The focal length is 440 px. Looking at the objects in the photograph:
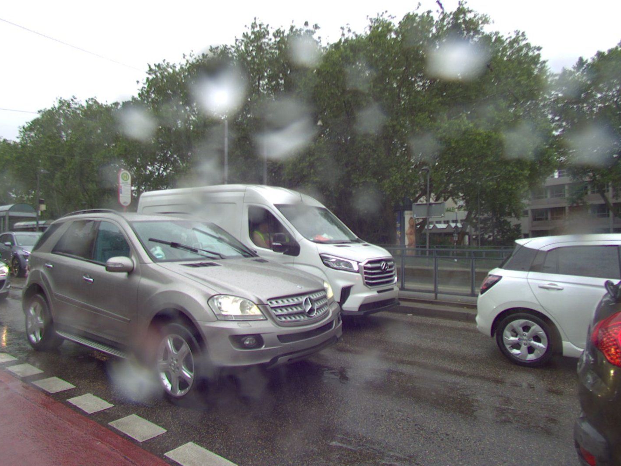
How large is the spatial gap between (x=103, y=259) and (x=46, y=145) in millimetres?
58331

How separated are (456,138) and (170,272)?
98.1 feet

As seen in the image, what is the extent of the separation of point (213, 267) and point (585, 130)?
49533 mm

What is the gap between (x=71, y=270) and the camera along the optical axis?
4.74 meters

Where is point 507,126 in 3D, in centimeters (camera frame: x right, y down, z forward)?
(1471, -783, 3438)

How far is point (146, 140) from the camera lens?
139 feet

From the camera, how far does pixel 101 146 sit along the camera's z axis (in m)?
57.8

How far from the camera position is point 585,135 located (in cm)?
4427

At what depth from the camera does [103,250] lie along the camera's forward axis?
4.68 metres

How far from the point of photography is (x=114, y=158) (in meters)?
42.9

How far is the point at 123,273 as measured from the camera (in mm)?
4164

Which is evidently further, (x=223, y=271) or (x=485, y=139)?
(x=485, y=139)

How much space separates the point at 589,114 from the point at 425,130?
2244cm

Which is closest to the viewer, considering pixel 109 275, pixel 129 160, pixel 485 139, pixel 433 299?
pixel 109 275

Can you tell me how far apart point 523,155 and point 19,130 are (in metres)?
72.6

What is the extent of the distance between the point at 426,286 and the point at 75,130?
2364 inches

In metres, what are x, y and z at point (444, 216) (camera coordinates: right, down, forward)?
(6.05, -0.76, 20.67)

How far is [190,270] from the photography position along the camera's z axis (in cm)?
393

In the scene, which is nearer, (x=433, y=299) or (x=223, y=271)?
(x=223, y=271)

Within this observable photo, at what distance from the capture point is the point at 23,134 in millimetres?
66502

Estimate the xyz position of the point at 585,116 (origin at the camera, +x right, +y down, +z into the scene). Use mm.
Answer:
(25337, -10493, 43026)

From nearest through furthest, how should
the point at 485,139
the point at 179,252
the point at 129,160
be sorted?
the point at 179,252, the point at 485,139, the point at 129,160

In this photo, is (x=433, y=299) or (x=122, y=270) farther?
(x=433, y=299)
